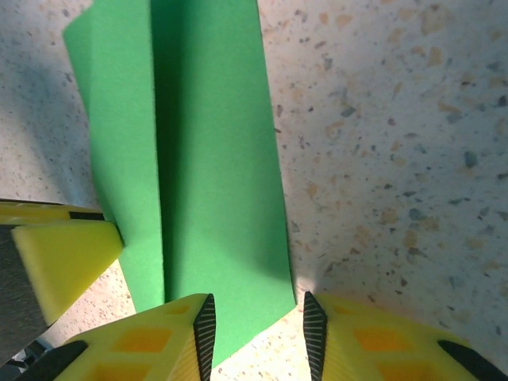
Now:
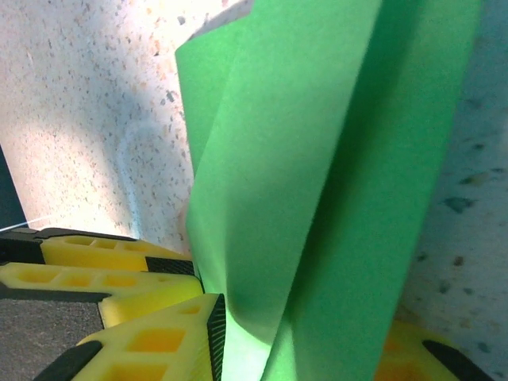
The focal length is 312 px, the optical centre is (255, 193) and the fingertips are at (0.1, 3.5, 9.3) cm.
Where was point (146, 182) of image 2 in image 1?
[64, 160]
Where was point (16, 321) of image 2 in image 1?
out of view
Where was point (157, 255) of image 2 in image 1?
[78, 211]
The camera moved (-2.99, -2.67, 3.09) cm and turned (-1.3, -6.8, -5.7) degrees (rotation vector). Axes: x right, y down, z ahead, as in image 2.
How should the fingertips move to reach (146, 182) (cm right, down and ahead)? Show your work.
Match in image 1: (64, 160)
Lens distortion: small
Corrected for the turn = (64, 160) rotated by (1.3, 6.8, 5.7) degrees = (115, 139)
Disparity in y = 139 - 182 = -43 px
Pixels from centre = 139 - 193 = -54 px
Depth = (focal length × move down - pixels from centre × move ahead) / disparity = (312 × (-2.67) - (-54) × 3.09) / (-43) = (-833.04 - (-166.86)) / (-43) = -666.18 / (-43) = 15.5 cm
Right of the camera = (x - centre x) × depth / focal length = (146 - 255) × 15.5 / 312 = -5.4 cm
Down from the camera = (y - centre y) × depth / focal length = (182 - 193) × 15.5 / 312 = -0.5 cm
Offset = (right, down, depth) - fingertips = (-5.4, -0.5, 15.5) - (0.1, 3.5, 9.3) = (-5.5, -4.0, 6.2) cm
Between the fingers? no
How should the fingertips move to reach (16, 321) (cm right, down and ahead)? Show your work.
Match in image 1: out of view, so can't triangulate
Estimated depth ≈ 7.8 cm
Right of the camera = (x - centre x) × depth / focal length = (16 - 255) × 7.8 / 312 = -6.0 cm
Down from the camera = (y - centre y) × depth / focal length = (321 - 193) × 7.8 / 312 = 3.2 cm
Offset = (right, down, depth) - fingertips = (-6.0, 3.2, 7.8) - (0.1, 3.5, 9.3) = (-6.1, -0.3, -1.5) cm
Between the fingers? no
